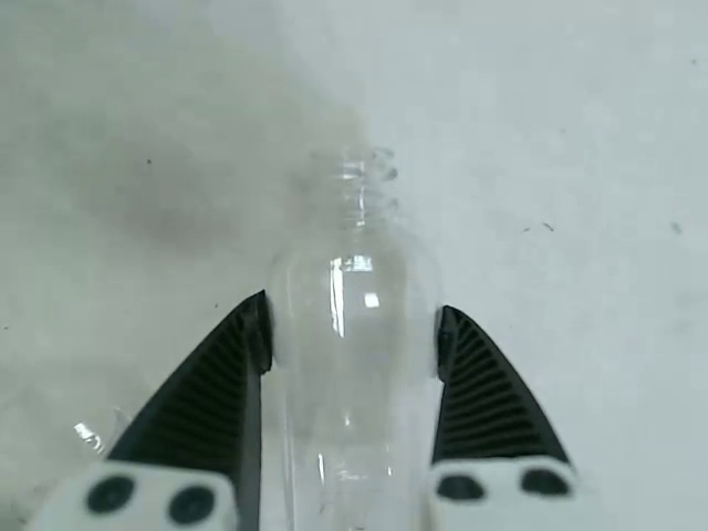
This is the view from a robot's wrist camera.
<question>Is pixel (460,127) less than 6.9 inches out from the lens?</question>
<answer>Yes</answer>
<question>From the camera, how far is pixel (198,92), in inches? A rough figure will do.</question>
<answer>5</answer>
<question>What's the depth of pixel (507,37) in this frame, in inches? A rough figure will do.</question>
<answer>5</answer>
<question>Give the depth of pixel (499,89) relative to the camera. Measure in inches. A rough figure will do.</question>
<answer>5</answer>
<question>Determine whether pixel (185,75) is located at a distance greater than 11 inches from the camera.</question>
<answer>No</answer>
